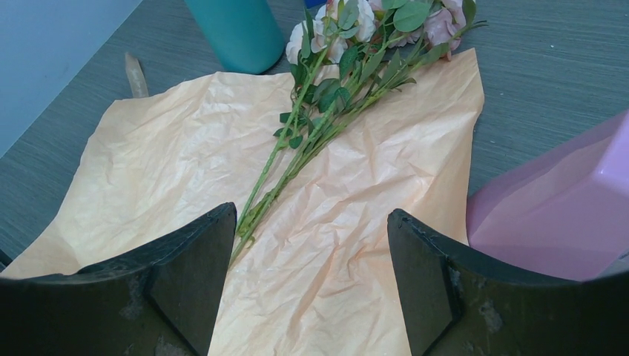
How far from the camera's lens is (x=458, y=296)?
0.077 m

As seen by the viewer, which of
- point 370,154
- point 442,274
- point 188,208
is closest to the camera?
point 442,274

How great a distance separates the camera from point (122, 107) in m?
0.503

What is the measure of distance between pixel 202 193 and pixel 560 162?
352 millimetres

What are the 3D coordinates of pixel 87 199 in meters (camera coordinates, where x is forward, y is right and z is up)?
(0.431, -0.311, -0.028)

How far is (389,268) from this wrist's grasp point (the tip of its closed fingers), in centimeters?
16.0

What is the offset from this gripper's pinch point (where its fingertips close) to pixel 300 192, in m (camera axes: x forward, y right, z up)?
(0.206, -0.014, 0.002)

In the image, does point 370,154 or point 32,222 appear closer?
point 370,154

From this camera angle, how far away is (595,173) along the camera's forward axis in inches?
4.64

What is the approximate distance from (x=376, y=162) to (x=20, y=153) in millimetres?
581

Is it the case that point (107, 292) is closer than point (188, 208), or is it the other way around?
point (107, 292)

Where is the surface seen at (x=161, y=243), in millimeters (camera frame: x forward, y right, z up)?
(97, -47, -20)

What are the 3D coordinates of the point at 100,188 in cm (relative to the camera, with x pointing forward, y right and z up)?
(43.7, -29.7, -1.3)

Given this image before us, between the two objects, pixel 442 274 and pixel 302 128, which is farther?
pixel 302 128

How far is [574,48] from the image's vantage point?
0.359 metres

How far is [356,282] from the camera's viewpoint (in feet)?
0.987

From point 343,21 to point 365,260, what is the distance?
290mm

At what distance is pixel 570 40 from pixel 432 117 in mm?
197

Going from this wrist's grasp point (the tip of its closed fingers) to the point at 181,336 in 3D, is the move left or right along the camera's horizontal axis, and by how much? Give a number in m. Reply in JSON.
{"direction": "left", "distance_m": 0.036}

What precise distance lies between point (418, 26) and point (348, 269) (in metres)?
0.284

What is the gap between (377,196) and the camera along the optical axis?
12.69 inches

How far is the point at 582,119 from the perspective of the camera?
1.057 ft

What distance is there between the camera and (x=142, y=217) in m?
0.401

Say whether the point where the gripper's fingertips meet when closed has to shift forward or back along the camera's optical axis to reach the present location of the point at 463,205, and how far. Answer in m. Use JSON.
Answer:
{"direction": "forward", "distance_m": 0.084}

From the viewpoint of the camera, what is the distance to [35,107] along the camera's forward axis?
58.4 centimetres

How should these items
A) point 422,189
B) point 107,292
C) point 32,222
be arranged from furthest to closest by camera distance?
point 32,222
point 422,189
point 107,292

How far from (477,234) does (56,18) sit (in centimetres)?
76.2
